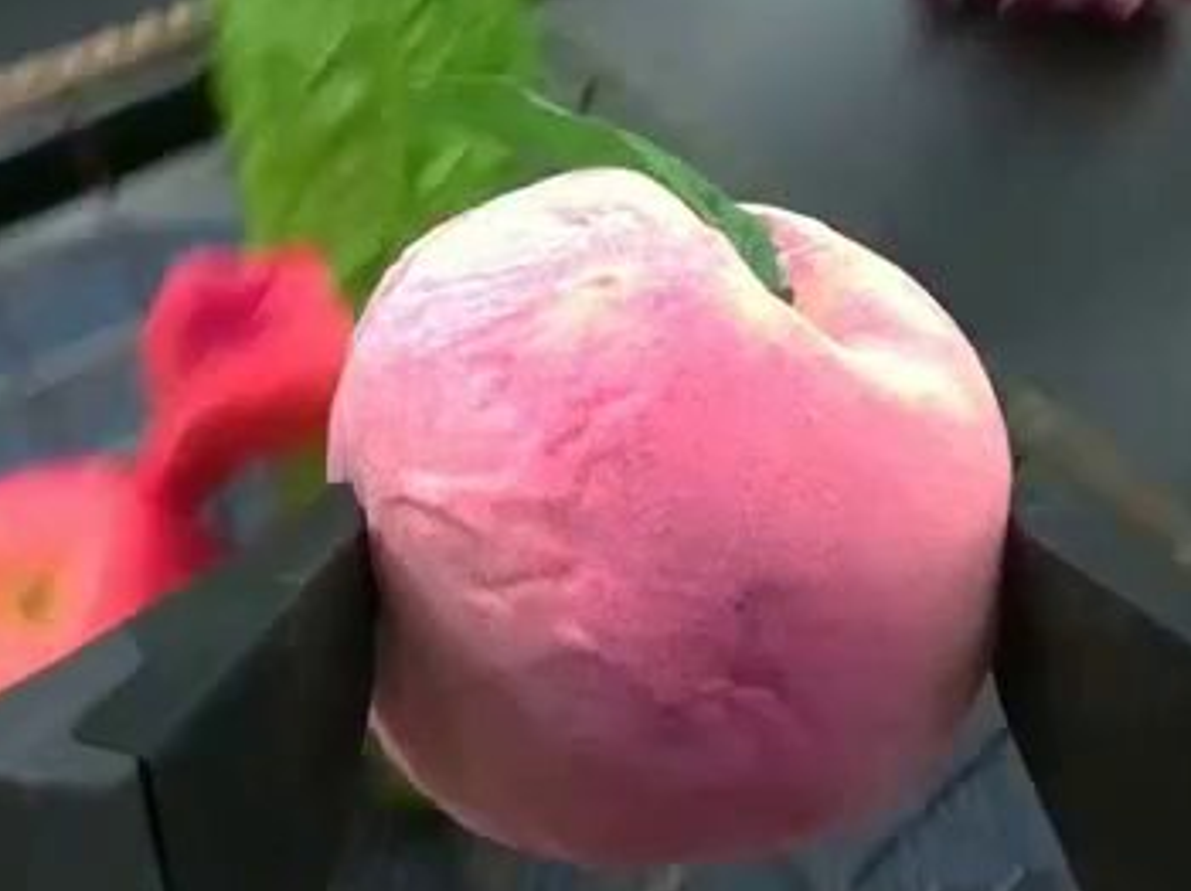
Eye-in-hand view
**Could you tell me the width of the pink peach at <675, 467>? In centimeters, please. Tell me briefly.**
The true width of the pink peach at <675, 467> is 5.5 centimeters.

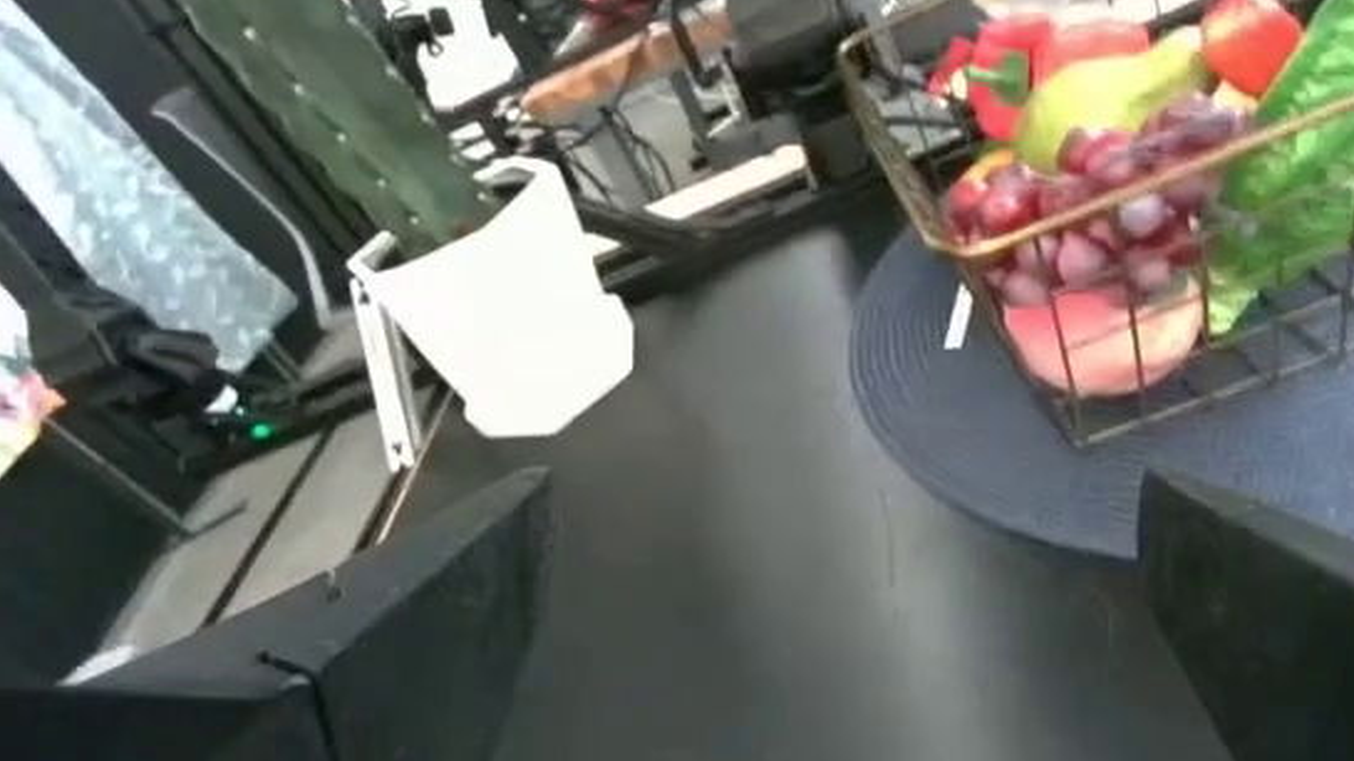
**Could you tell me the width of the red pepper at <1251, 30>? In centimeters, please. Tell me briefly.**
The true width of the red pepper at <1251, 30> is 3.5 centimeters.

